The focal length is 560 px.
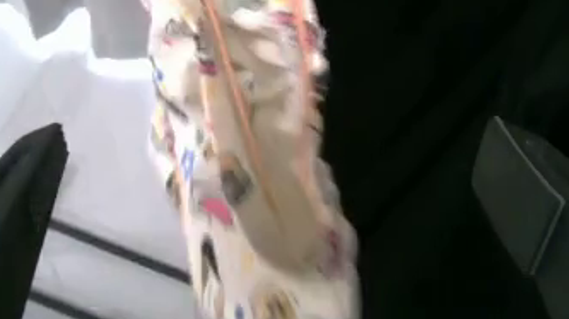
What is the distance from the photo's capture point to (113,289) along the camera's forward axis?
3.498 ft

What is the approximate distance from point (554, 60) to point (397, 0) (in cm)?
10.6

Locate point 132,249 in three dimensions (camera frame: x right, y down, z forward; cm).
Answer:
(-31.3, 18.4, 110.1)

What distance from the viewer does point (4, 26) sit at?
121.7 centimetres

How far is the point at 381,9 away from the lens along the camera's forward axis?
0.338 meters

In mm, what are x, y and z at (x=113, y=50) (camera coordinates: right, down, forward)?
(-384, -244, 1194)

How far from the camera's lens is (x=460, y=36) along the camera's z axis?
29.3 centimetres

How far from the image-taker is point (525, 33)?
0.843 feet

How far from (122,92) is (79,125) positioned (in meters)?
0.120

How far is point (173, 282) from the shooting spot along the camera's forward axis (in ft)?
3.585

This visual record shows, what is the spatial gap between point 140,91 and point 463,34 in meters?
1.017

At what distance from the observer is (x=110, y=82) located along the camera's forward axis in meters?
1.216

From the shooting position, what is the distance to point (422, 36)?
316 mm

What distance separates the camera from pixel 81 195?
3.686ft

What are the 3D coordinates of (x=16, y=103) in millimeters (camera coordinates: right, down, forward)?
(-597, -125, 1164)
